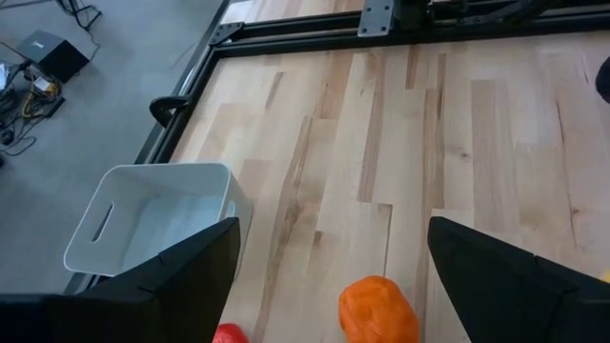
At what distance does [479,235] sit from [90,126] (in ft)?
8.753

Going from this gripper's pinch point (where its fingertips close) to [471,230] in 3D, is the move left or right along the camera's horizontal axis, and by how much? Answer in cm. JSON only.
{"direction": "right", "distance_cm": 4.0}

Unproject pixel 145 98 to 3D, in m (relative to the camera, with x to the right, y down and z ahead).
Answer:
(-1.151, -0.538, 2.171)

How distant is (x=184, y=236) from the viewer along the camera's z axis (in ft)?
1.379

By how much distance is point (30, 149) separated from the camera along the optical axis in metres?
2.242

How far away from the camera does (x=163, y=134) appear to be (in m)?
0.523

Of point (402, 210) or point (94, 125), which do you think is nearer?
point (402, 210)

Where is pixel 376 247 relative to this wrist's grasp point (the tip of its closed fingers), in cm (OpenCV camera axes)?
(6.7, 6.3, 23.8)

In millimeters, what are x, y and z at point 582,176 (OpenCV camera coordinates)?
(293, 2, 325)

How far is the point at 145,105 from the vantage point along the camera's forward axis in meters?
2.133

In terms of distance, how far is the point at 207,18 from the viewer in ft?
8.106

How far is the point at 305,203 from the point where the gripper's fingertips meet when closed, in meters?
0.291

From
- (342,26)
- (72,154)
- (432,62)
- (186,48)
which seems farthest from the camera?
(186,48)

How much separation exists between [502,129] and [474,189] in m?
0.092

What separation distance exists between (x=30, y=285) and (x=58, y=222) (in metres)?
0.354

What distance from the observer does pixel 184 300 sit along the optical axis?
68 mm

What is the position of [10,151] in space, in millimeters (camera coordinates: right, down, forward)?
(-2229, -170, 2287)

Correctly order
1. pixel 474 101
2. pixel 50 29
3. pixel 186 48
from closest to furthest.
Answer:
1. pixel 474 101
2. pixel 186 48
3. pixel 50 29

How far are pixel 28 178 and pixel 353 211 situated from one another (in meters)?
2.596

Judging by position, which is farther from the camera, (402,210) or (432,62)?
(432,62)

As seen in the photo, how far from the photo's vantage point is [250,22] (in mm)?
635

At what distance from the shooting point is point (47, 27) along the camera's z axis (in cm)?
309.6

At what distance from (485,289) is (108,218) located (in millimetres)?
457

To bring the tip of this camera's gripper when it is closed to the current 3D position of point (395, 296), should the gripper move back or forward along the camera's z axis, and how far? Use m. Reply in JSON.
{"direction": "forward", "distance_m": 0.157}

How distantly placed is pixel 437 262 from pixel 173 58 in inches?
103.12

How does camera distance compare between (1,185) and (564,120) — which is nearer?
(564,120)

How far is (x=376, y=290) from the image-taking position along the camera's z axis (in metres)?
0.271
